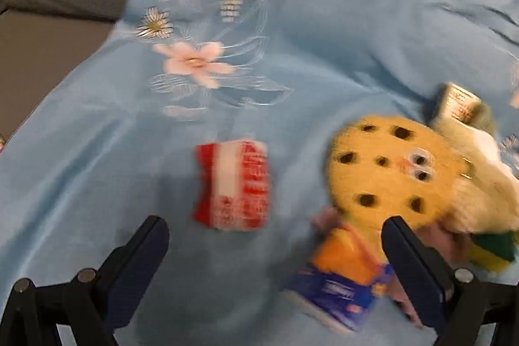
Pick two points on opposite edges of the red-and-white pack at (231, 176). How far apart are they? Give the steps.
Physical size ≈ 6.4 cm
Edges: (230, 231), (233, 140)
Apparent size = sqrt((233 - 230)^2 + (231 - 140)^2) = 91 px
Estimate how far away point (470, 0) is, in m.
0.247
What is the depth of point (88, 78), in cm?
24.3
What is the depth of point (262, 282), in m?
0.158
